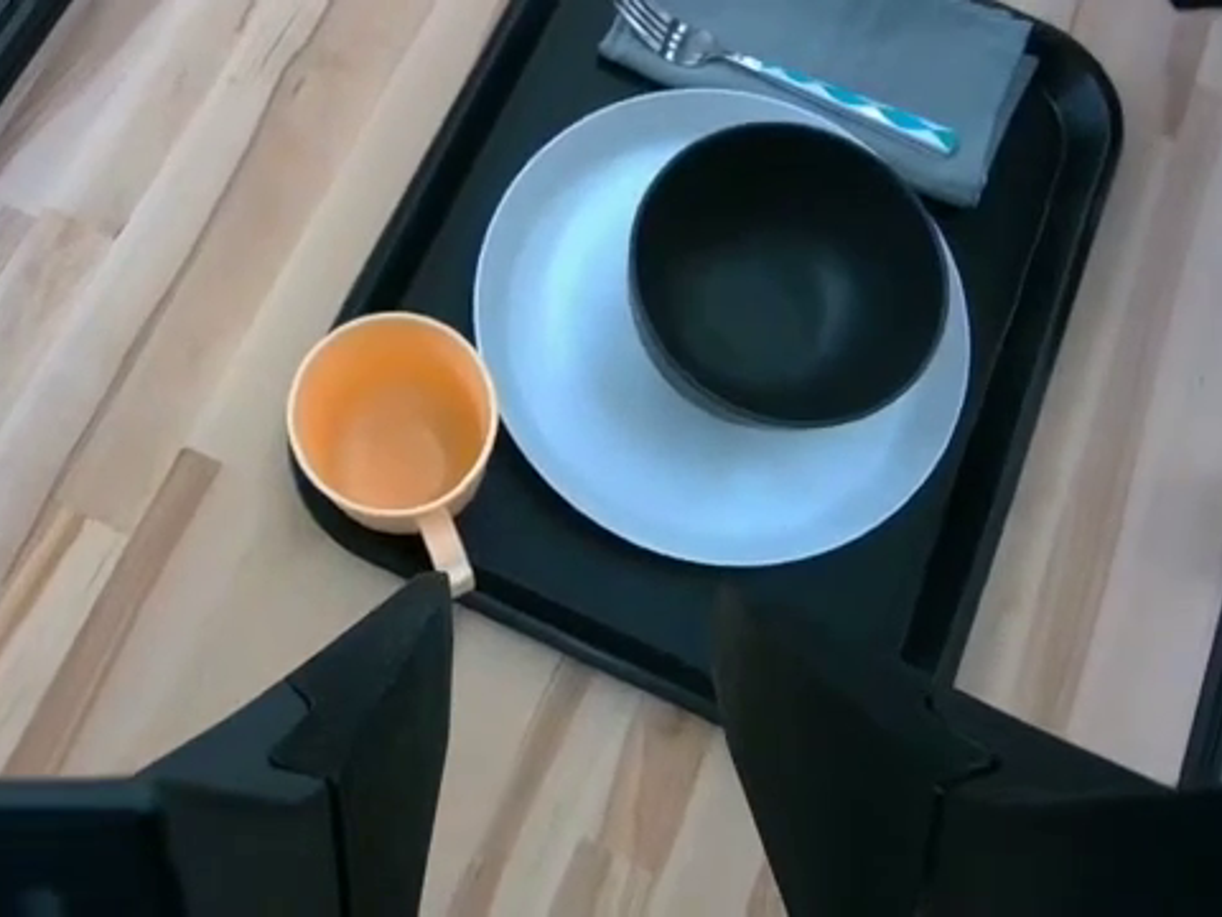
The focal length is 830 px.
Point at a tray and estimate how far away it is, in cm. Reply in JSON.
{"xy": [607, 599], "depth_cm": 42.0}
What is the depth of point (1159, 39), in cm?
51.1
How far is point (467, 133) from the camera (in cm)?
45.1
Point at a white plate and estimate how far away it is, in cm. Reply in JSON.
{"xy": [724, 495], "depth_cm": 43.3}
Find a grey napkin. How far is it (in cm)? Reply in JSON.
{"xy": [927, 54], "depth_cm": 48.8}
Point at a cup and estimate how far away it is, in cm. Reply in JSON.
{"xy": [390, 398], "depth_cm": 40.1}
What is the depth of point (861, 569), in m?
0.432
